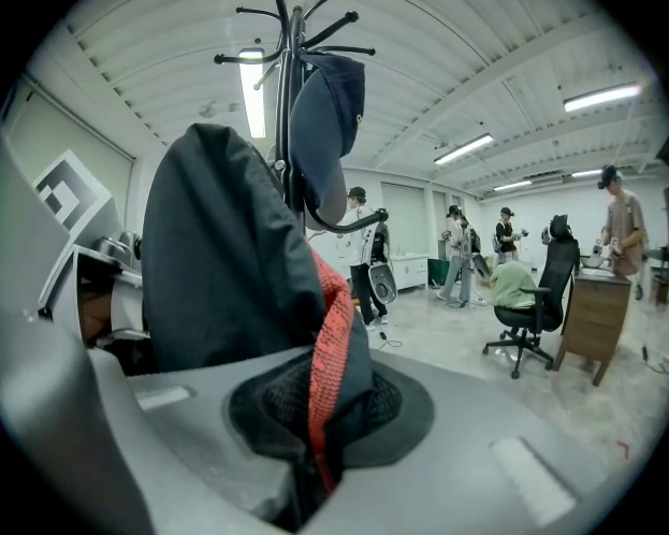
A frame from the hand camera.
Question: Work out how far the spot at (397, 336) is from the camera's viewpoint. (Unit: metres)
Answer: 1.72

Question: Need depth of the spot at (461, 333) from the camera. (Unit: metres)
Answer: 1.52

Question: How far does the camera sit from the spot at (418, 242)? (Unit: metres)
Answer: 3.78

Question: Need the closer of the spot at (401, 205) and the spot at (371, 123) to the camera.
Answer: spot at (371, 123)

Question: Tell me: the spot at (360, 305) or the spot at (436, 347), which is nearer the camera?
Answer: spot at (436, 347)

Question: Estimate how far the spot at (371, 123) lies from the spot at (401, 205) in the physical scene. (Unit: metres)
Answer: 2.07

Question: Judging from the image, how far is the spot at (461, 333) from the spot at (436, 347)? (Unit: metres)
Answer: 0.45

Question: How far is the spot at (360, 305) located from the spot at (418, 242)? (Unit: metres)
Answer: 2.79

